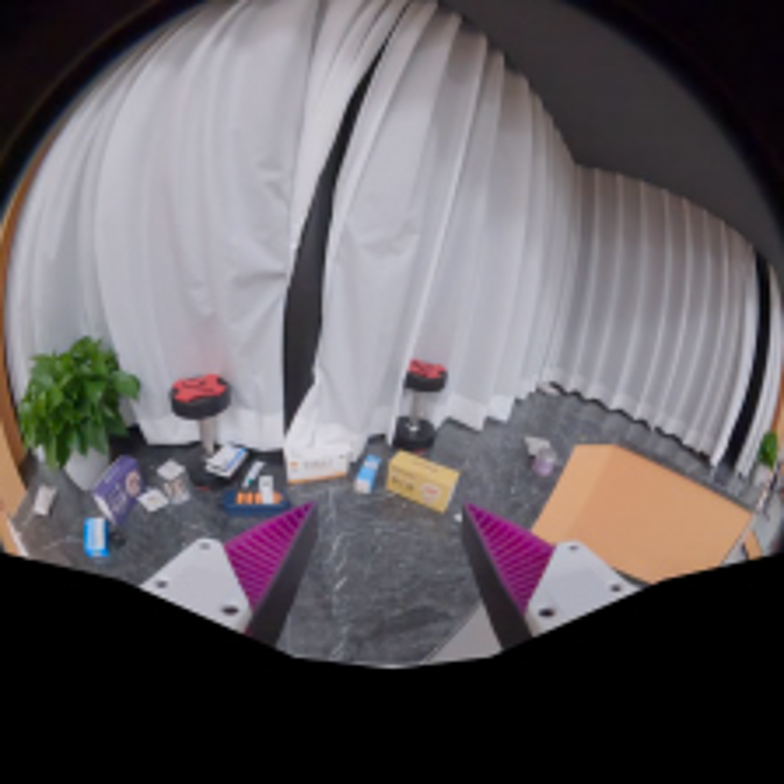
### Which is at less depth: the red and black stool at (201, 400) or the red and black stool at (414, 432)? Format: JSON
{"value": "red and black stool at (201, 400)"}

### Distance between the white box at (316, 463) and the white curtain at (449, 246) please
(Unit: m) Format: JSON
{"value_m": 0.733}

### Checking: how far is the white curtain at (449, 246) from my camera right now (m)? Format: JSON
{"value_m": 0.840}

